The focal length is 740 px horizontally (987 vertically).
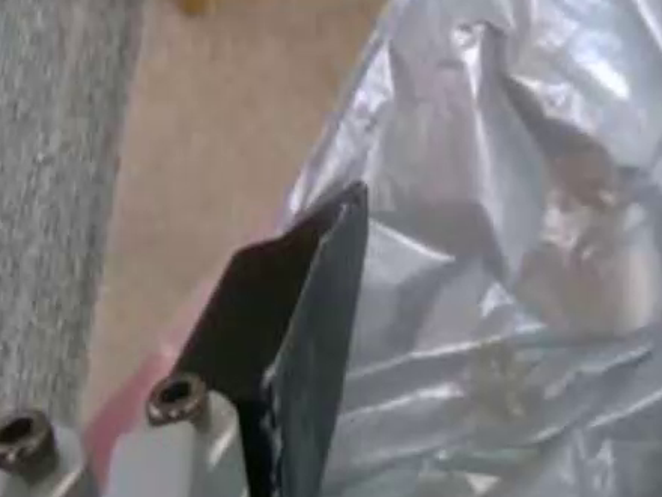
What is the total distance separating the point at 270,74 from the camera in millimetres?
501

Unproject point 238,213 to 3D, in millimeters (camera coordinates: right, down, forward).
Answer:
(-53, -16, 466)

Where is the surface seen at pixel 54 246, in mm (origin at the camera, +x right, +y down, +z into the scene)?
(-161, -2, 484)

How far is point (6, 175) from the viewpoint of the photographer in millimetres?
510

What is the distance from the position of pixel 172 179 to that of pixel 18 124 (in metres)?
0.11

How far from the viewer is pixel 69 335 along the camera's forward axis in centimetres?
46.0

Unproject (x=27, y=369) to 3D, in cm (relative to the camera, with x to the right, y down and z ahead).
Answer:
(-16.5, 5.0, 45.7)

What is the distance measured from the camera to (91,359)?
45.2cm

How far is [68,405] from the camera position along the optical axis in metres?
0.44

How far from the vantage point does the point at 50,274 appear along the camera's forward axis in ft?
1.56

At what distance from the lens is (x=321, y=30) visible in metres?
0.51

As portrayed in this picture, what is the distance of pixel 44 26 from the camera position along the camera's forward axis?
1.813 ft

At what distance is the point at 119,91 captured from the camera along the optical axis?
0.52 meters
